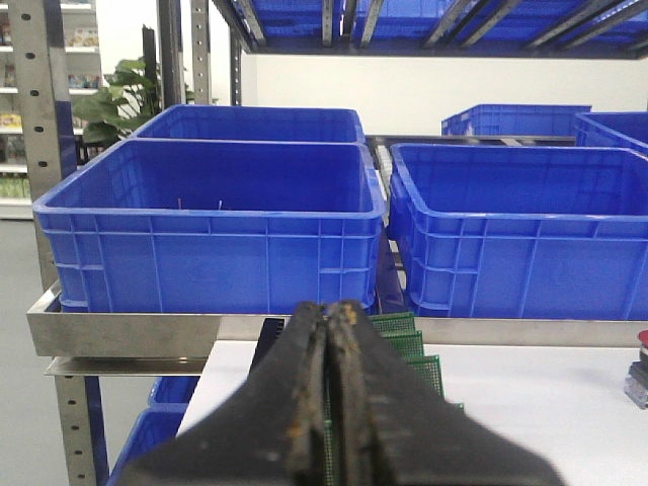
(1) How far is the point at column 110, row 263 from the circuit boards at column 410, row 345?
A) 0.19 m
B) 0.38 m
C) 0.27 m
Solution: B
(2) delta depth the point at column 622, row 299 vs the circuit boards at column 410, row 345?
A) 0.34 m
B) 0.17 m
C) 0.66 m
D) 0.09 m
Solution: B
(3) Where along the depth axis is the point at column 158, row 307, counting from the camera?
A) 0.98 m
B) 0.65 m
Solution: B
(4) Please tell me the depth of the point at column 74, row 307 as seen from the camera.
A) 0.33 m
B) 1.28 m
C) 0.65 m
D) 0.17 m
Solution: C
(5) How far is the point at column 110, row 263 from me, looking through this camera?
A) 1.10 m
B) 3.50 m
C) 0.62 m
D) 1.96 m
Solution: C
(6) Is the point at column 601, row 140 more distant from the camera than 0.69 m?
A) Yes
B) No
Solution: A
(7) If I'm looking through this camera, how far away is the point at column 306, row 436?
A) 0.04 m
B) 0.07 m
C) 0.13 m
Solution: B
